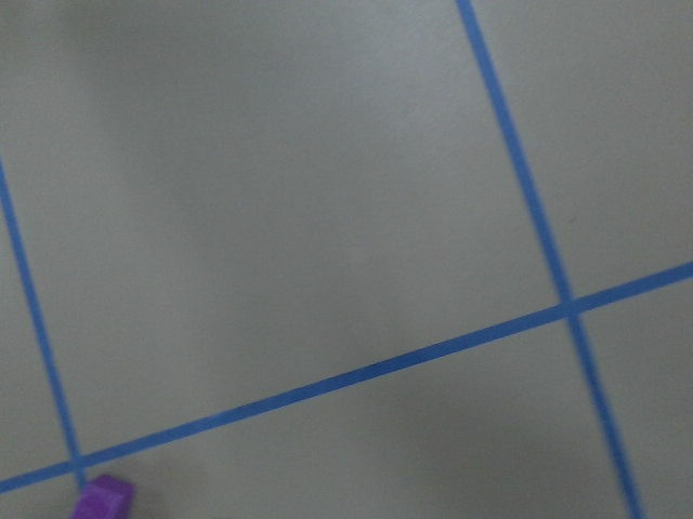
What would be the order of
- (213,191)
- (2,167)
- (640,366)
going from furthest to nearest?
(2,167) > (213,191) > (640,366)

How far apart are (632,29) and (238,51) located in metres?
0.286

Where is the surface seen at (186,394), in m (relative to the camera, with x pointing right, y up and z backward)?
(-0.124, -0.105, -0.386)

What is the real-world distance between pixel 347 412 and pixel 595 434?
17.1 centimetres

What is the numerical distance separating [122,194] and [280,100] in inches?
5.81

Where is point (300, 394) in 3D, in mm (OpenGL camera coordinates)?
(-35, -102, -373)

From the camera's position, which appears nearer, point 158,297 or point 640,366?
point 640,366

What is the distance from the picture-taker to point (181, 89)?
397 millimetres

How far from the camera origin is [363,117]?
37.4 centimetres

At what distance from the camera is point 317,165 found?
14.86 inches

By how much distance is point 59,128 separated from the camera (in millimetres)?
412

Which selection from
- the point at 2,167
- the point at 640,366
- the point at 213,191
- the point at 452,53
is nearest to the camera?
the point at 640,366

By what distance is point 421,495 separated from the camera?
35.6cm

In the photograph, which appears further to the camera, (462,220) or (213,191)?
(213,191)

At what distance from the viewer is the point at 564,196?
1.147 feet

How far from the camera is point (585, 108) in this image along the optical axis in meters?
0.349

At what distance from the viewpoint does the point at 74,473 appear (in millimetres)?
398

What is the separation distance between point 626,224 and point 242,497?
34.0cm

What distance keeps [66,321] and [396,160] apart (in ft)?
0.962

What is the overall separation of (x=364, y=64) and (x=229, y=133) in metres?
0.116

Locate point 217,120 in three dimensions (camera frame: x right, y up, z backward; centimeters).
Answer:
(-10.2, 10.7, -39.1)

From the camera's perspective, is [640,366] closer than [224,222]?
Yes

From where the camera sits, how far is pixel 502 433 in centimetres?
35.0
